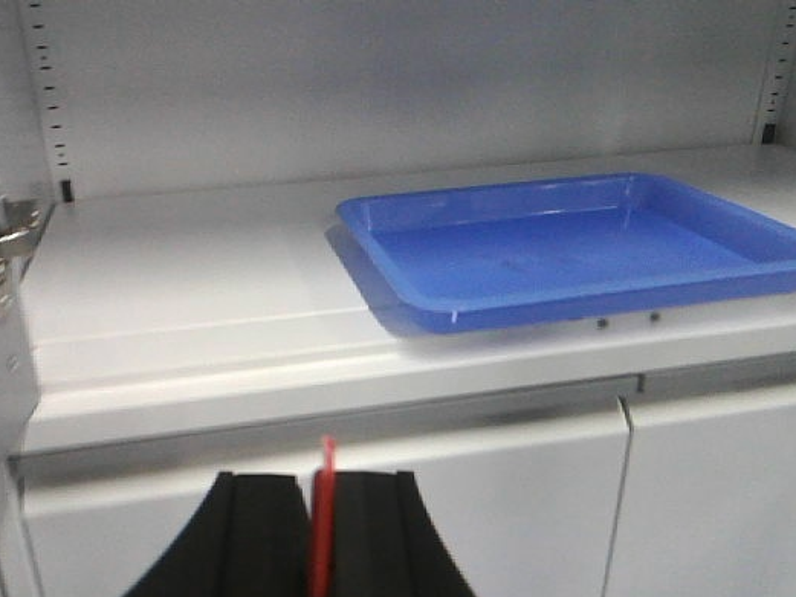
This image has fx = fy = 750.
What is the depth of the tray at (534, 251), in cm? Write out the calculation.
Physical size: about 32.9 cm
Edge pixels: (373, 268), (788, 226)
Size in pixels = sqrt((788 - 373)^2 + (268 - 226)^2) = 417 px
Depth = focal length * physical size / size in pixels = 750 * 32.9 / 417 = 59.2 cm
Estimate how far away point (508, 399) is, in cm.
50.6
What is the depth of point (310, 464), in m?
0.507
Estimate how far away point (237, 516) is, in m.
0.104
